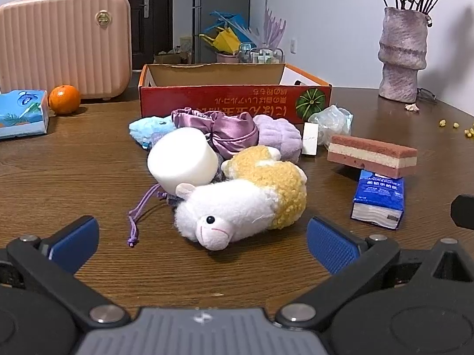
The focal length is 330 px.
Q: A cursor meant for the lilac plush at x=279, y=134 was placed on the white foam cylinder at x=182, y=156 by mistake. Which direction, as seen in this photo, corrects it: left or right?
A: right
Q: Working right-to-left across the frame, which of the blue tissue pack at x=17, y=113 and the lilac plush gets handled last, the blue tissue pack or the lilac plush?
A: the blue tissue pack
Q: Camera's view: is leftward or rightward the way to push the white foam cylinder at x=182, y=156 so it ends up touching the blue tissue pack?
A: leftward
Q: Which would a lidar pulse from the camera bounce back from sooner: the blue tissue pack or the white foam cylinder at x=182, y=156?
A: the white foam cylinder
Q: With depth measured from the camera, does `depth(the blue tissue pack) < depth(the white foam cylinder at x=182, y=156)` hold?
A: no
